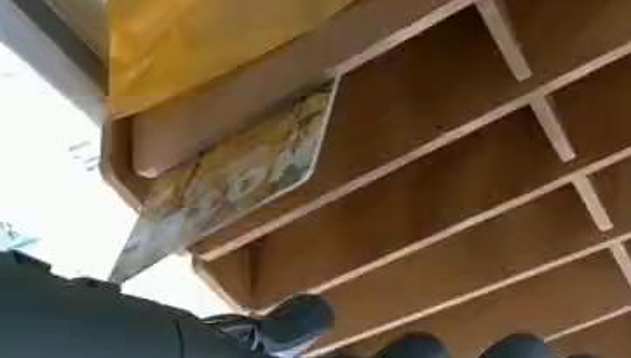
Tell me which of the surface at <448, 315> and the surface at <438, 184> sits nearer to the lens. the surface at <438, 184>
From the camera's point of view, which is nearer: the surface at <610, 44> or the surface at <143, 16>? the surface at <610, 44>
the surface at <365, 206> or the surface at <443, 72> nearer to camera the surface at <443, 72>
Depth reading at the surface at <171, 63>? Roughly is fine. ~19cm
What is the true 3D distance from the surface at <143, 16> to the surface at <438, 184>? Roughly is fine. ~9cm
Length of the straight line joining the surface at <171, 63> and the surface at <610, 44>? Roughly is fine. ~10cm
